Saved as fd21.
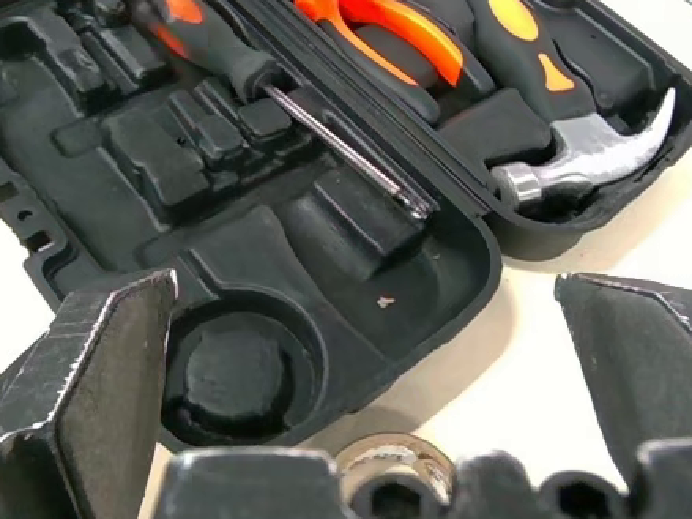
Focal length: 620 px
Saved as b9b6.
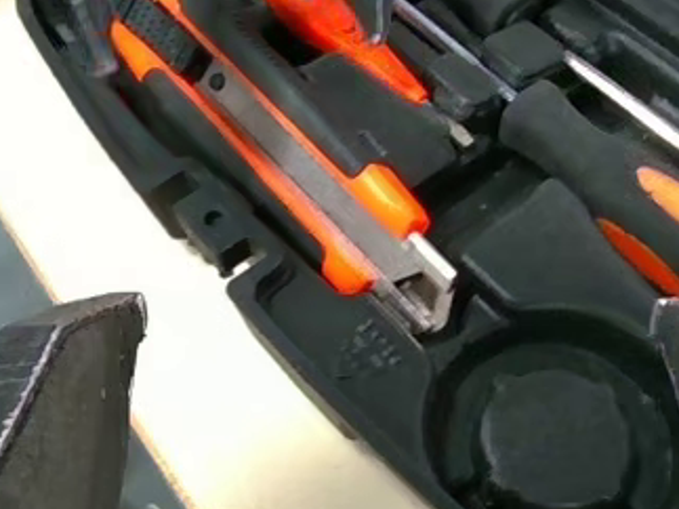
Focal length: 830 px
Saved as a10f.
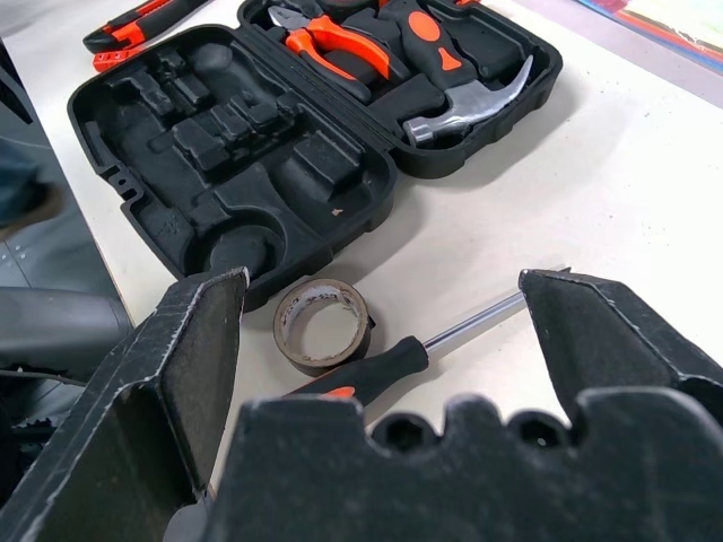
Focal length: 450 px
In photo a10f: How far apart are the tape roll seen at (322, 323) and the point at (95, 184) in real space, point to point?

roughly 203 mm

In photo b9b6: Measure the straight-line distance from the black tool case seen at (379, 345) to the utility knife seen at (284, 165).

roughly 58 mm

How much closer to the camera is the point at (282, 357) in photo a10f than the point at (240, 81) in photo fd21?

36 mm

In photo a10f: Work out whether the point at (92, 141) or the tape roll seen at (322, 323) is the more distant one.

the point at (92, 141)

